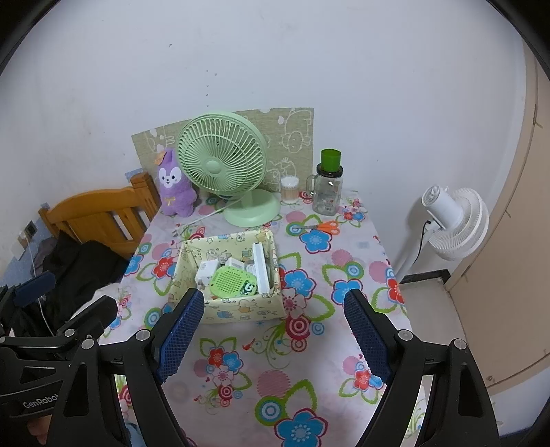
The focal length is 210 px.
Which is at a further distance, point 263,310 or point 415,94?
point 415,94

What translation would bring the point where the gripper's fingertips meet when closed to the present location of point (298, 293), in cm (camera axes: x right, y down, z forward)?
(5.1, 8.5, 30.2)

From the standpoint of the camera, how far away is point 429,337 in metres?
0.908

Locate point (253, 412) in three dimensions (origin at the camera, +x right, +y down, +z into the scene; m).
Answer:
(-0.033, 0.297, 0.261)

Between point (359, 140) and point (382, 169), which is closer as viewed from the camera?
point (359, 140)

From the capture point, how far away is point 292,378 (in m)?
0.305

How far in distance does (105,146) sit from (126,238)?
1.564ft

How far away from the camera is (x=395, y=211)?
768 mm

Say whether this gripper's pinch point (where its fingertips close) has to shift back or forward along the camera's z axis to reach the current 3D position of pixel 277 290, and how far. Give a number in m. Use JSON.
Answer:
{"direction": "forward", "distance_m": 0.200}

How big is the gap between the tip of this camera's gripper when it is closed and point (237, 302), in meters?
0.217

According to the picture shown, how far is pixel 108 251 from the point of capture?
84.6 centimetres

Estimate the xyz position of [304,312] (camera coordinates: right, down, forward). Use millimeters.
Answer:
(61, 152, 399)

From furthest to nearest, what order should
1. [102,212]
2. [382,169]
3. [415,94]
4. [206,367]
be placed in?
1. [102,212]
2. [382,169]
3. [415,94]
4. [206,367]

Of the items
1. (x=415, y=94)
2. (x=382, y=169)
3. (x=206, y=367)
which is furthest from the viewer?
(x=382, y=169)

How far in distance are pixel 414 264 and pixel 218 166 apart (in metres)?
1.232

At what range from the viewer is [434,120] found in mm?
490

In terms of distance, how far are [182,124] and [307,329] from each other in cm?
64.3

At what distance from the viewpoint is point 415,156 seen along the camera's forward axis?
1.953 feet

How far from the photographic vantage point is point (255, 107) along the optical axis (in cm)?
52.1

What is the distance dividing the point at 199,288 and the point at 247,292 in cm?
12.4

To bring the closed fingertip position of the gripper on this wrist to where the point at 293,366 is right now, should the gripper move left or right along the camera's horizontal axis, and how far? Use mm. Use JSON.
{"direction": "right", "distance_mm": 34}

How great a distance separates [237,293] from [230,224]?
0.272m

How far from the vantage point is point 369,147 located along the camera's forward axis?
0.594 meters

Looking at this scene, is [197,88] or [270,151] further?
[270,151]

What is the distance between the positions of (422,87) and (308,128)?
0.423m

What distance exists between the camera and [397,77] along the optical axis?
417mm

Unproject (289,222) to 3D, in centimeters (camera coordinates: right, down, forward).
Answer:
(4.6, -3.5, 59.2)
